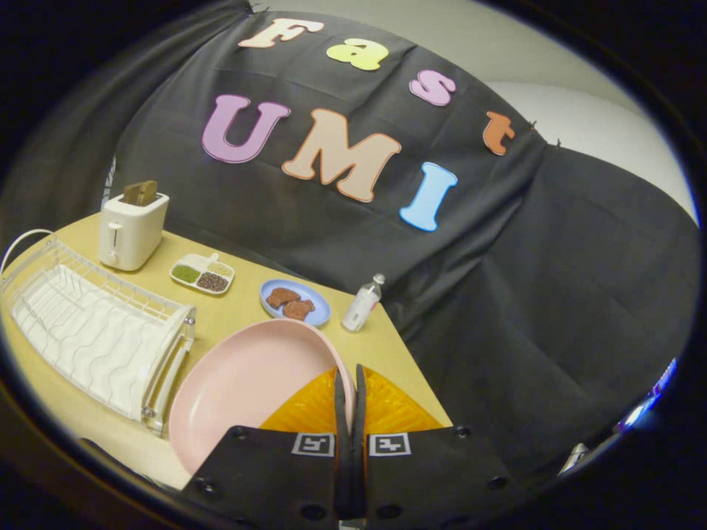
Can you see the large pink plate? Return a boolean.
Answer: True
Give a pixel on a yellow table, and its distance along the optical axis in inches.
Answer: 238,313, 20.6 inches
